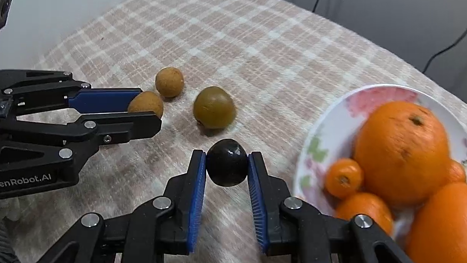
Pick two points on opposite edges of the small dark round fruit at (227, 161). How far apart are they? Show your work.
Real size ≈ 2.5 cm
Edge pixels: (227, 138), (227, 187)
Apparent size = 187 - 138 = 49 px
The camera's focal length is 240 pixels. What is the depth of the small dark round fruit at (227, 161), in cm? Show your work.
Distance from the camera = focal length · real size / apparent size = 240 · 2.5 / 49 = 12.2 cm
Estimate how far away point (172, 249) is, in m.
0.07
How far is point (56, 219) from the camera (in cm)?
14.0
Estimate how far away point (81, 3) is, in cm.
31.2
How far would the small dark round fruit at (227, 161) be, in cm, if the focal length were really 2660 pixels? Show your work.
Distance from the camera = focal length · real size / apparent size = 2660 · 2.5 / 49 = 135.7 cm
